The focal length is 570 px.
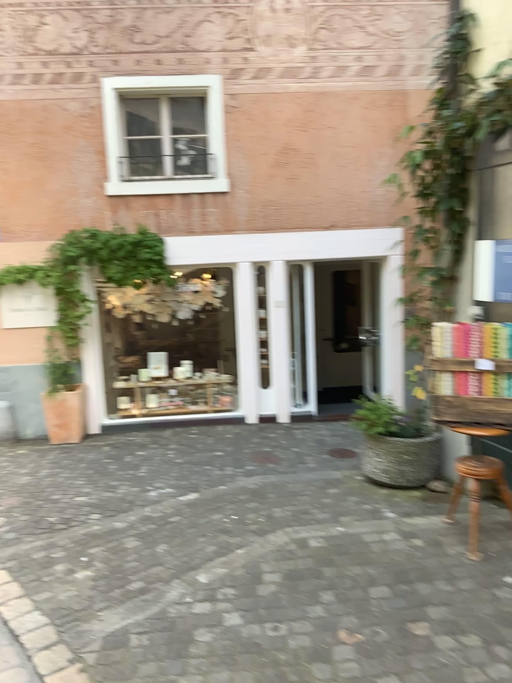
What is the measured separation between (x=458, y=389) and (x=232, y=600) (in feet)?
5.18

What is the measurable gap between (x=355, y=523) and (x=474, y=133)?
286 cm

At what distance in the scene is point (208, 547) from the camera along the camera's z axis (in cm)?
345

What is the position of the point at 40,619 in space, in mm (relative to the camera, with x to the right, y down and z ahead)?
(-1053, 1355, 2768)

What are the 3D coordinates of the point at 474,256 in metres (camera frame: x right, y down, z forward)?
(1.61, -0.62, 4.22)

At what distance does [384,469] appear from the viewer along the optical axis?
15.0 ft

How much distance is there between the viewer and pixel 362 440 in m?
4.72

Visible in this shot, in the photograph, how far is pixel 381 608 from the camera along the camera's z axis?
103 inches

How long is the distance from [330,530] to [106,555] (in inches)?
54.0

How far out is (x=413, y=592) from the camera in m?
2.72

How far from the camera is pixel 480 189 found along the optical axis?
4.14 metres

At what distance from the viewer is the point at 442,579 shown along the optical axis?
281cm

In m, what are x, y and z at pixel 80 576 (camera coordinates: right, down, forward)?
(-0.99, 1.33, 3.20)

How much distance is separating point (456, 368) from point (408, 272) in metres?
2.03

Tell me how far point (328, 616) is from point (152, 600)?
881 mm

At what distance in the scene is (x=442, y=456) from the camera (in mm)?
4422

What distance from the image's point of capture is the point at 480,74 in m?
4.10
